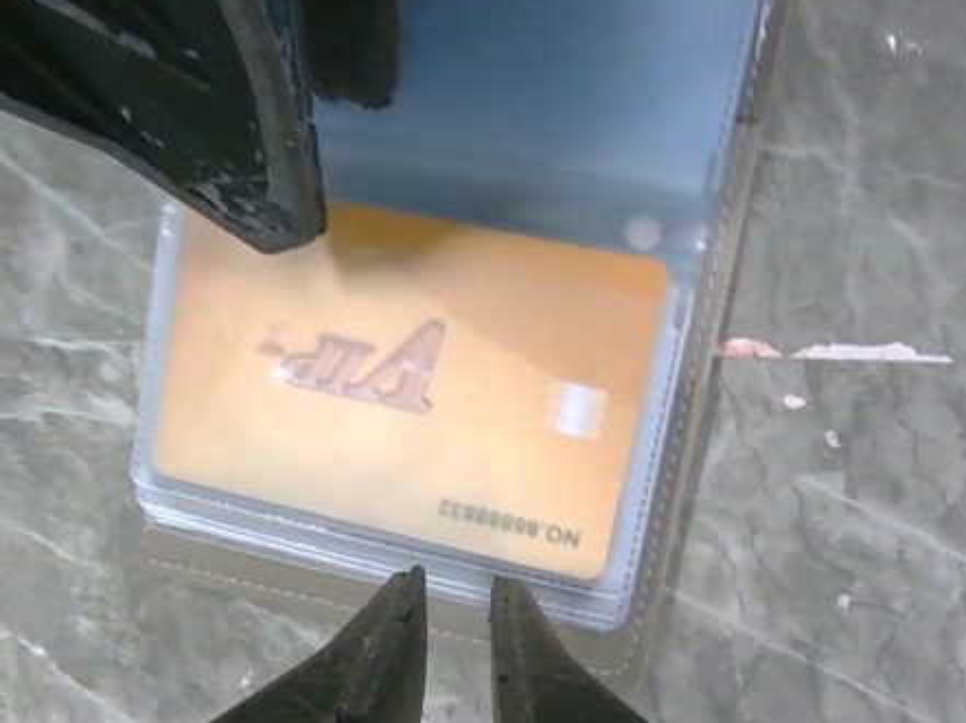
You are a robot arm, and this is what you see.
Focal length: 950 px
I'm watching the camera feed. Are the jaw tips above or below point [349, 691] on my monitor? above
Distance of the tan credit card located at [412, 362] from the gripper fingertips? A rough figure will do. 4 centimetres
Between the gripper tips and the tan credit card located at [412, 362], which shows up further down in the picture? the gripper tips
